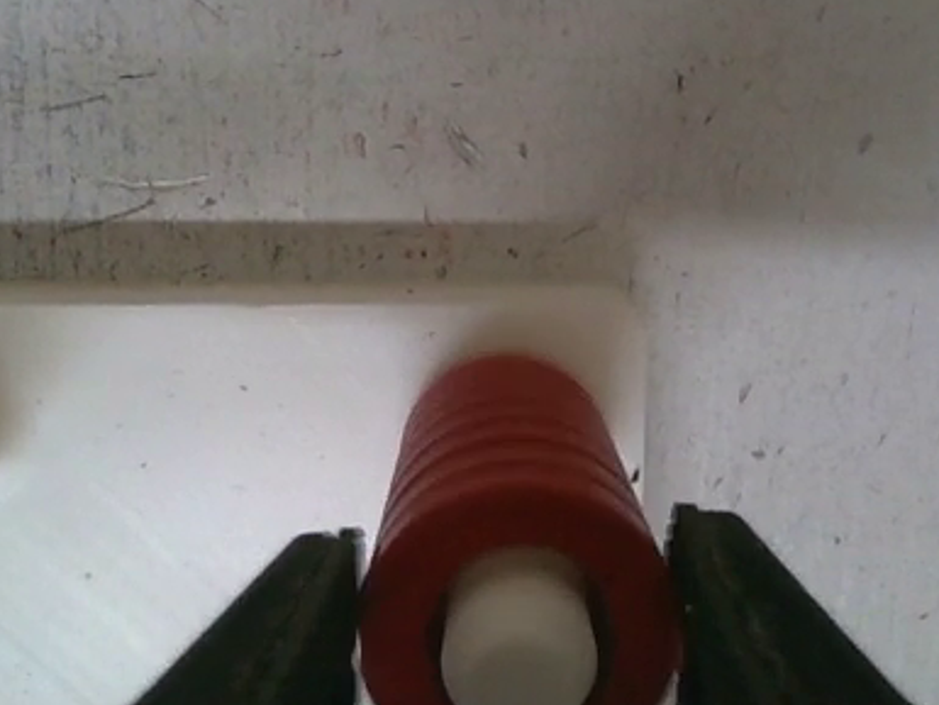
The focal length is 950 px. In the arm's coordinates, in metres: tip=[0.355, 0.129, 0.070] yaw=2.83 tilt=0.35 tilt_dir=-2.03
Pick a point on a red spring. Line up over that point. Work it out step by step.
Red spring: at (510, 464)
Spot straight below the gripper: (499, 567)
Offset right in the picture: about 0.001 m
Offset up in the picture: about 0.011 m
Picture right, in the arm's axes = (cos(yaw), sin(yaw)) = (cos(2.83), sin(2.83)) = (-0.952, 0.307)
Picture up, in the arm's axes = (-sin(yaw), cos(yaw)) = (-0.307, -0.952)
Move = offset right * picture right + offset up * picture up = 0.001 * (-0.952, 0.307) + 0.011 * (-0.307, -0.952) = (-0.004, -0.010) m
Target = tip + move = (0.355, 0.129) + (-0.004, -0.010) = (0.351, 0.119) m
Length of the move = sqrt((-0.004)^2 + (-0.010)^2) = 0.011 m
Lined up already (within 0.02 m)? 0.011 < 0.02, so yes
